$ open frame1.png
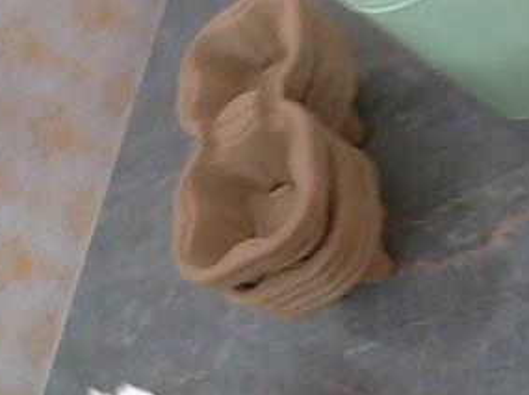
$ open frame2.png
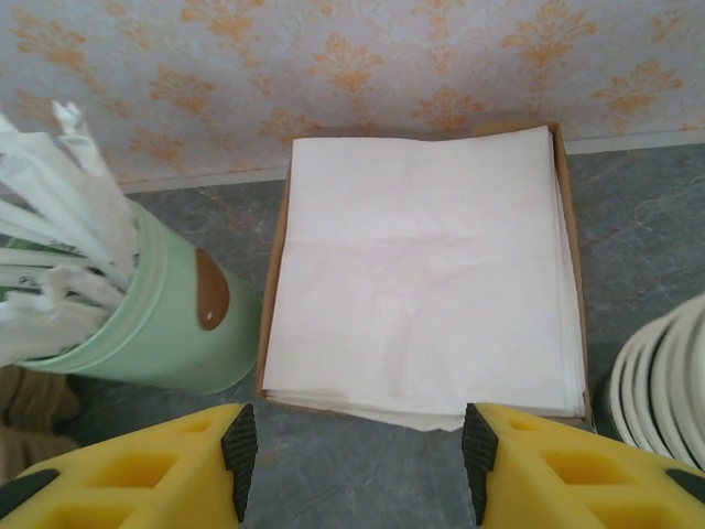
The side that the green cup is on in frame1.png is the right.
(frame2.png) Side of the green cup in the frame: left.
